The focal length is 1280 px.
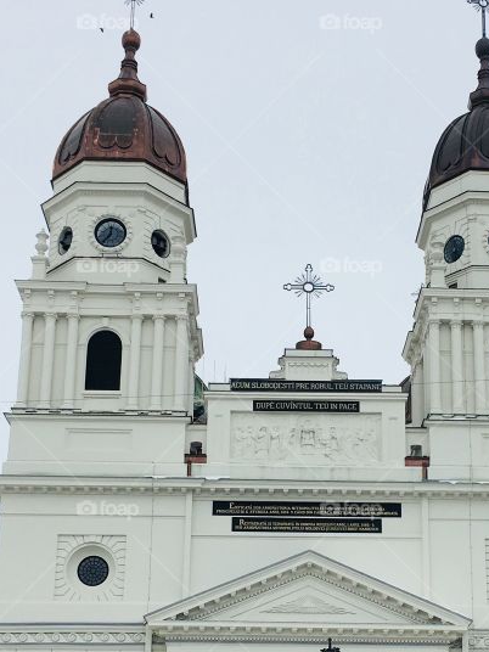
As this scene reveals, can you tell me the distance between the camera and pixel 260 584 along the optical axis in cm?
4227

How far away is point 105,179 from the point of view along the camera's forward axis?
5090cm

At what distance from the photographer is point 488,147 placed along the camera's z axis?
5262 centimetres

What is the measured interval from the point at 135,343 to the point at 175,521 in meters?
7.16

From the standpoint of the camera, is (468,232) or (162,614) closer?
(162,614)

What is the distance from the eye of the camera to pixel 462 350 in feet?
159

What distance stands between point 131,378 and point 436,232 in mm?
14429

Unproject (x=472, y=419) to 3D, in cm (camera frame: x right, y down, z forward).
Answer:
(848, 345, 4690)

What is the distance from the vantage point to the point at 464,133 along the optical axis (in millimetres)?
53772

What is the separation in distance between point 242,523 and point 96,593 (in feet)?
18.6

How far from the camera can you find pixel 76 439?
47.1 metres

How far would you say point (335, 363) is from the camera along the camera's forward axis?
52.2 m

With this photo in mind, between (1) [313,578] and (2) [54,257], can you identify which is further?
(2) [54,257]

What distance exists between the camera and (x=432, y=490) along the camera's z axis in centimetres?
4531

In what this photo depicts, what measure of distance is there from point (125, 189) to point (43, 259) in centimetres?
423

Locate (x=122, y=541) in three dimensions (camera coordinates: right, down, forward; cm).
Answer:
(-432, 764, 4500)

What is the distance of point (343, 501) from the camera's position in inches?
1783

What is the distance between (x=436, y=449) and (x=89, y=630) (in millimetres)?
14105

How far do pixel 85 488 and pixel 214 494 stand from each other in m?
4.59

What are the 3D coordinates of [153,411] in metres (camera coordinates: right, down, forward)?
(-3.32, 3.18, 47.16)
